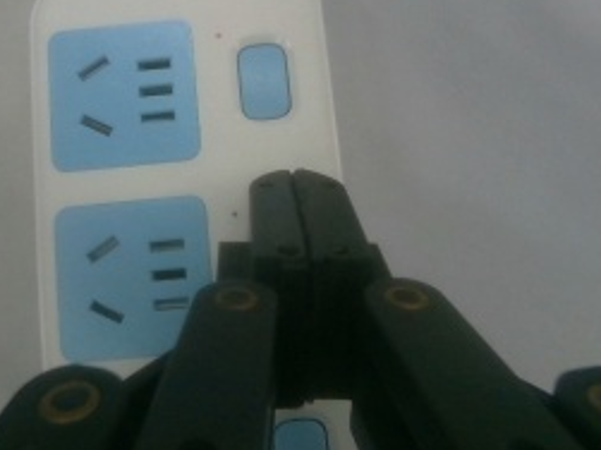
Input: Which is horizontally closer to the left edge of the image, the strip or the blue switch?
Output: The strip
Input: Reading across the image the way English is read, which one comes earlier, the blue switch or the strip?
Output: The strip
